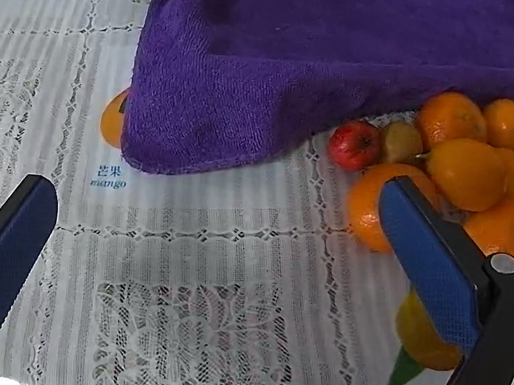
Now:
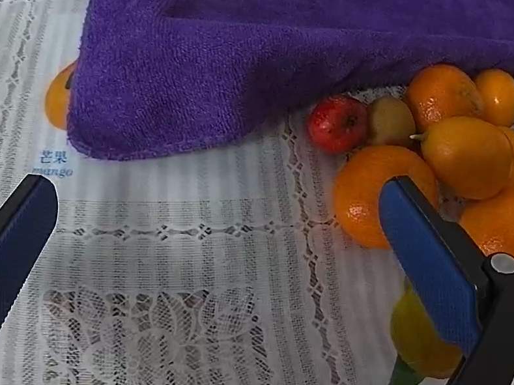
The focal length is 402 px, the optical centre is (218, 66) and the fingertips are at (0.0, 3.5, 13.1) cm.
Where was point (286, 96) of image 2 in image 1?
[310, 121]
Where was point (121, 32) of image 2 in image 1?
[170, 66]
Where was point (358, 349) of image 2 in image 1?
[366, 339]
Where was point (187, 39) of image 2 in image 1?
[227, 73]
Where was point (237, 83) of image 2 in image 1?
[268, 110]
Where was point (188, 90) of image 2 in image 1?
[227, 116]
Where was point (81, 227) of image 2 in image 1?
[132, 229]
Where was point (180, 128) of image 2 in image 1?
[219, 148]
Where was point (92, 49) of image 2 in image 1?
[144, 79]
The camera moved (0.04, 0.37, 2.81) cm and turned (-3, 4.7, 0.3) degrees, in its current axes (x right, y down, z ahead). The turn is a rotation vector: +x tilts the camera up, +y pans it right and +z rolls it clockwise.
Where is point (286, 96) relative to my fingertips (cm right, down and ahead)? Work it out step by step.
Same point in image 1: (310, 121)
Lens distortion: too large to triangulate
Estimated depth ~ 15.6 cm
Right of the camera = (x - centre x) * depth / focal length = (286 - 218) * 15.6 / 402 = 2.6 cm
Down from the camera = (y - centre y) * depth / focal length = (96 - 66) * 15.6 / 402 = 1.2 cm
Offset = (right, down, depth) - fingertips = (2.6, 1.2, 15.6) - (0.0, 3.5, 13.1) = (2.6, -2.3, 2.5) cm
Would closing now pinch that exact spot? no
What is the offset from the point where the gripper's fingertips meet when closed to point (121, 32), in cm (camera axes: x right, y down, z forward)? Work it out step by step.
Same point in image 1: (170, 66)
Lens distortion: too large to triangulate
Estimated depth ~ 14.7 cm
Right of the camera = (x - centre x) * depth / focal length = (121 - 218) * 14.7 / 402 = -3.5 cm
Down from the camera = (y - centre y) * depth / focal length = (32 - 66) * 14.7 / 402 = -1.2 cm
Offset = (right, down, depth) - fingertips = (-3.5, -1.2, 14.7) - (0.0, 3.5, 13.1) = (-3.5, -4.7, 1.6) cm
Would closing now pinch that exact spot? no
